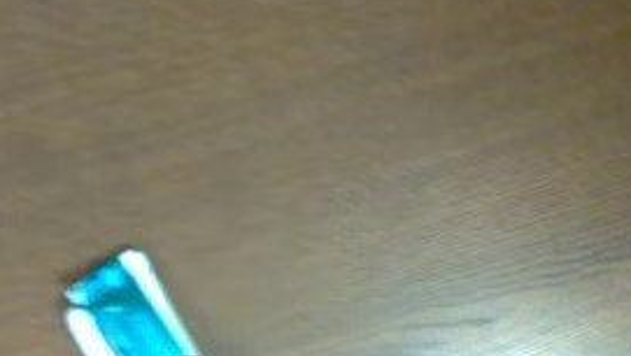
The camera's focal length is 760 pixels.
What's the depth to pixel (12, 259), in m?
0.362 meters
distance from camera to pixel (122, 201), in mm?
371 millimeters
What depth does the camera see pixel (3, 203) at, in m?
0.361 meters
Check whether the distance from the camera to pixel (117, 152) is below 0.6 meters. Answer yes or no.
Yes
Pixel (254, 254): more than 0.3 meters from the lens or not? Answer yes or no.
Yes
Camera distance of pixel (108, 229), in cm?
37.0 centimeters
